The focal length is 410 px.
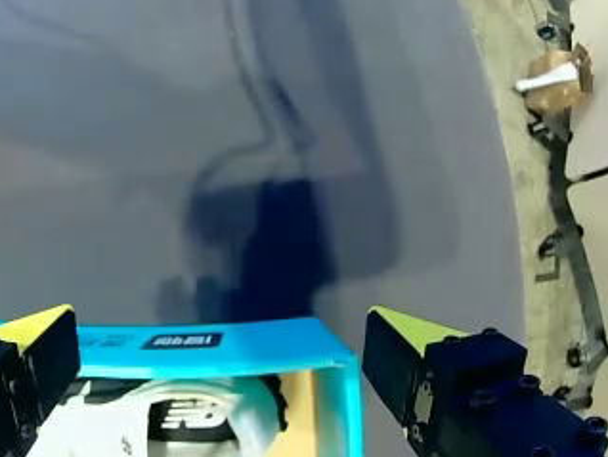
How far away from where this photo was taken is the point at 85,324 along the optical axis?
0.341m

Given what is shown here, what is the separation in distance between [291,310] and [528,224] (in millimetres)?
1185

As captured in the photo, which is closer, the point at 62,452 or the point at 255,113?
the point at 62,452

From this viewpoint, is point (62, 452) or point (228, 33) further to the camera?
point (228, 33)

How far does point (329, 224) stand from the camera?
0.378 m

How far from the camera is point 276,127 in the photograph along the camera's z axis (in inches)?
14.87

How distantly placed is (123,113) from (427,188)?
31.4 cm

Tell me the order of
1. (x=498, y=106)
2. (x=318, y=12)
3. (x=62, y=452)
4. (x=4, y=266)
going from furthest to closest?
(x=498, y=106)
(x=318, y=12)
(x=4, y=266)
(x=62, y=452)

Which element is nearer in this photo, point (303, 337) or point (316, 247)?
point (303, 337)

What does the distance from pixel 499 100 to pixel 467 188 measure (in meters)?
1.091

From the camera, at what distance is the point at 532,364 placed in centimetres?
121.8

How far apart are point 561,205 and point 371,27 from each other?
124.1cm

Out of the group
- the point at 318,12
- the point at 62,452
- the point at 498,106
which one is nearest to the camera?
the point at 62,452

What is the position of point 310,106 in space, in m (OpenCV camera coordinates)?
(0.008, -0.119, 0.384)

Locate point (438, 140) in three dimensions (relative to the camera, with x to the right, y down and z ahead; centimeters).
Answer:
(14.3, -8.6, 39.9)

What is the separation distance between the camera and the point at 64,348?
0.091m

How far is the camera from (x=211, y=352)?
0.823 feet

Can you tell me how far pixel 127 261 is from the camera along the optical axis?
0.351 metres

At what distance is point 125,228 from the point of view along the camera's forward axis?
0.353 metres

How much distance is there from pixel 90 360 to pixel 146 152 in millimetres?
213

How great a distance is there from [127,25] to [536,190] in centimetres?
136.0

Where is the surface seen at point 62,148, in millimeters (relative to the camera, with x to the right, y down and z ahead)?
(-242, -76, 348)

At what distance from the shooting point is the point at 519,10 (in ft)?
4.344
